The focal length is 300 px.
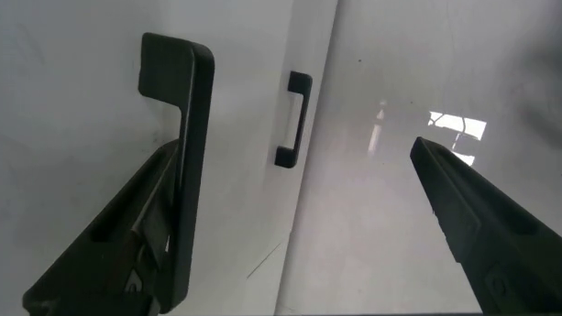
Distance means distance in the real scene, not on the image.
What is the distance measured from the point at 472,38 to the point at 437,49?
43 millimetres

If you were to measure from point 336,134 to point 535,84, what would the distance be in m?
0.272

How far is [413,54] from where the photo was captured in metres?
0.442

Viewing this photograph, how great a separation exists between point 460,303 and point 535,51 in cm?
37.0

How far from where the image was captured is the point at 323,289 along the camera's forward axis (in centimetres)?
55.4

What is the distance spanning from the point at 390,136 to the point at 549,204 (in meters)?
0.223

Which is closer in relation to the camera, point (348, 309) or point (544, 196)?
point (544, 196)

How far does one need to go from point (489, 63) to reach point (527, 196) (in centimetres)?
18.8

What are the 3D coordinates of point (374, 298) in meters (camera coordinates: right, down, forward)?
(0.162, 0.243, 0.511)

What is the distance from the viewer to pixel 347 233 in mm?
520

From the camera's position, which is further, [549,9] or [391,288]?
[391,288]

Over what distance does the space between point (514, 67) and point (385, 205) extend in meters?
0.258

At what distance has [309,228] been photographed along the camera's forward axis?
0.552m

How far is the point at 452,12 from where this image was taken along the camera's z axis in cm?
41.4

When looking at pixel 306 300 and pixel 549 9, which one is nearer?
pixel 549 9

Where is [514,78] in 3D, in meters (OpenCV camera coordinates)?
(0.309, -0.105, 0.392)

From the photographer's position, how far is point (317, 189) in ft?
1.754

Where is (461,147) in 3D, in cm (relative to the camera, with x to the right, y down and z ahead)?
(26.0, -1.6, 42.8)

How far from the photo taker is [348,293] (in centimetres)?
53.1

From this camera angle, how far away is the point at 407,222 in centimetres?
47.4

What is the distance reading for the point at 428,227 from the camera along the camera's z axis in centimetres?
46.1
